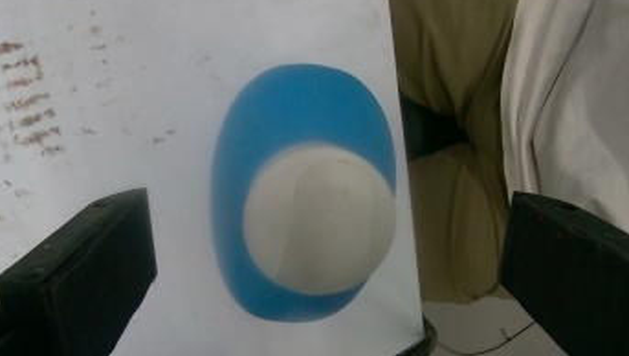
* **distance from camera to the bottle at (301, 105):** 10.1cm
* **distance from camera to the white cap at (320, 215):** 7.6cm
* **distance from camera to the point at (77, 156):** 25.1cm
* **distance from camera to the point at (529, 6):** 36.1cm
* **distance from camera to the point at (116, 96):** 24.8cm
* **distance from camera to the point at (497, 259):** 44.3cm
